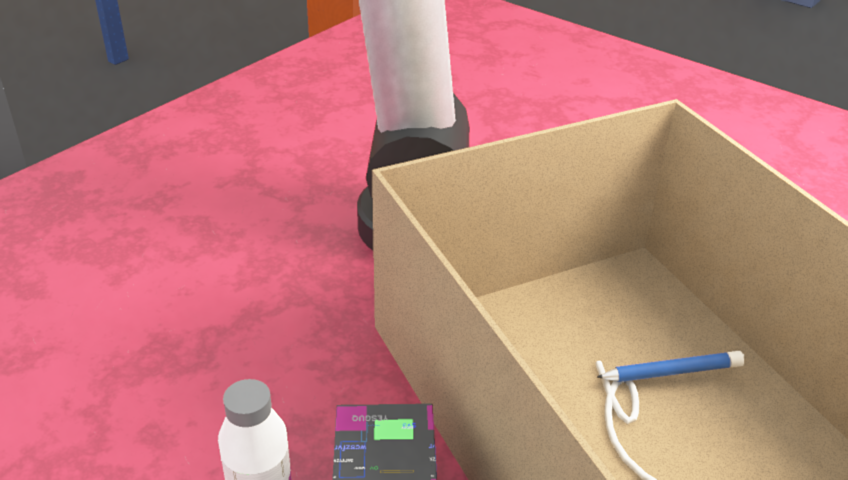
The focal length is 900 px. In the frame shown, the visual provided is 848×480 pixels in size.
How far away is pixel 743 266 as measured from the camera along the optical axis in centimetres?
78.3

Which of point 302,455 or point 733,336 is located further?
point 733,336

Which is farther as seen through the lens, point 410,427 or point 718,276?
point 718,276

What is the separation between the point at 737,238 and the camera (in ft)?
2.564

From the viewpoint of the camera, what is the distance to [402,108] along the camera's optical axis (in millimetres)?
810

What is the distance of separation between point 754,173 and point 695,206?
88 millimetres

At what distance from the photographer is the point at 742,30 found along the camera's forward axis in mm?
2853

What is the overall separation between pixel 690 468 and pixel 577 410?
0.323ft

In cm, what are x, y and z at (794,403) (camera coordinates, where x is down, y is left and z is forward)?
(13.7, -31.0, 74.9)

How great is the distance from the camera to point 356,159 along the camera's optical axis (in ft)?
3.414

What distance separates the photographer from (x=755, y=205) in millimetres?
751

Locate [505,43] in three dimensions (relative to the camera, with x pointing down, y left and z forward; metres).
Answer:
(-0.284, -0.118, 1.296)

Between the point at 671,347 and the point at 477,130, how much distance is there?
40.8 cm

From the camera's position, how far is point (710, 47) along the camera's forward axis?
2.749 metres

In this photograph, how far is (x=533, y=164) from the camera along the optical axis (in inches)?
30.72

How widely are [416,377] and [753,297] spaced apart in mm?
303
